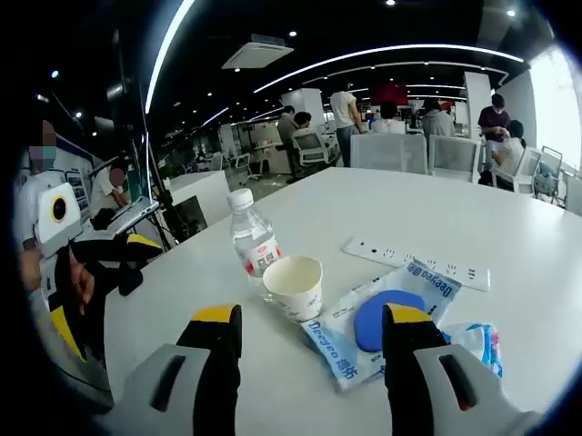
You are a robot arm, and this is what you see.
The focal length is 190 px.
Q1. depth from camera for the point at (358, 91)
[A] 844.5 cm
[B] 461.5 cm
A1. B

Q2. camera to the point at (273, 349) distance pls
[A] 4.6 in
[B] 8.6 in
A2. B

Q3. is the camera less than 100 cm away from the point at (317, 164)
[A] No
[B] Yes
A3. A

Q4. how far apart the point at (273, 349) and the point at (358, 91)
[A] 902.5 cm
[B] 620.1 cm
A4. B

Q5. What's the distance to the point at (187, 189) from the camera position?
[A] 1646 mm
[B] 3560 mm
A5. A

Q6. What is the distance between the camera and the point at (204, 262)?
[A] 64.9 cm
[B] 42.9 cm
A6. B

